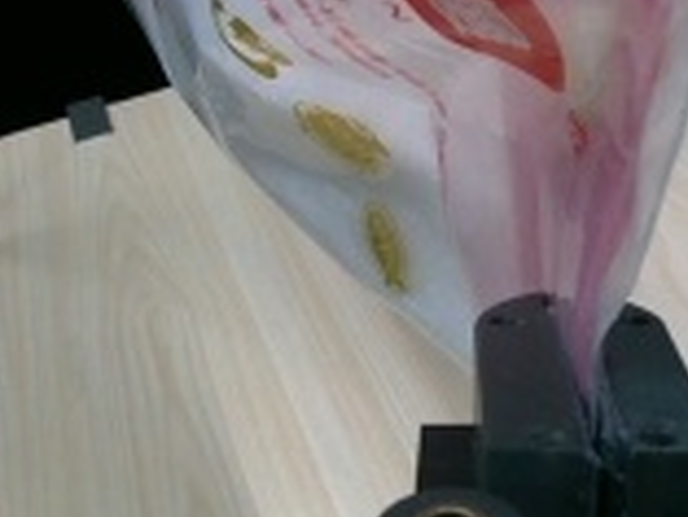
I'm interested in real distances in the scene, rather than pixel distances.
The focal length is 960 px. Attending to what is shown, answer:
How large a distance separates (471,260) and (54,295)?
1.025ft

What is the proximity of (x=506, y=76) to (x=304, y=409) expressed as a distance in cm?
23.0

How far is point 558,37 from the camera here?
0.329 feet

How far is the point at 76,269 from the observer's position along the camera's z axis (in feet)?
1.42

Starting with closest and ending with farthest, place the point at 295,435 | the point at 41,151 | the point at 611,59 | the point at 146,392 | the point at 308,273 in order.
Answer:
1. the point at 611,59
2. the point at 295,435
3. the point at 146,392
4. the point at 308,273
5. the point at 41,151

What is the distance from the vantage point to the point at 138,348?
0.38 metres

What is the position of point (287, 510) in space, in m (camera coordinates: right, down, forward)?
(-0.017, 0.078, 0.296)

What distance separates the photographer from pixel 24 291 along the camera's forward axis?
0.43 m

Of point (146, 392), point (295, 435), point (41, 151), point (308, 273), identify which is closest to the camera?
point (295, 435)

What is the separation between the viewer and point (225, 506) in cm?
30.3

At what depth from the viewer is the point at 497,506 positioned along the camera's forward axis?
0.07 metres

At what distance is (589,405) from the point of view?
8.6cm

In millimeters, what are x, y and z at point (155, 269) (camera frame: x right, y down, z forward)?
(-78, 5, 420)

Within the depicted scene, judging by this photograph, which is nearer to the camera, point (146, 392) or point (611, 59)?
point (611, 59)

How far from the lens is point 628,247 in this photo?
0.09 meters

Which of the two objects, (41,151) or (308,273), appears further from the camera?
(41,151)

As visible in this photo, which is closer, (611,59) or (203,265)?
(611,59)

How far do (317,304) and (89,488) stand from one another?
0.11 meters

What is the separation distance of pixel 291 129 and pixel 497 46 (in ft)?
0.19

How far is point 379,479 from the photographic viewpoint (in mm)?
297

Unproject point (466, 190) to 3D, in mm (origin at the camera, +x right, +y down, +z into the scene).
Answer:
(18, -10, 134)

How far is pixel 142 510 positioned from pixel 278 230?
0.499 feet

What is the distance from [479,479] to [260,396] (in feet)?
0.87
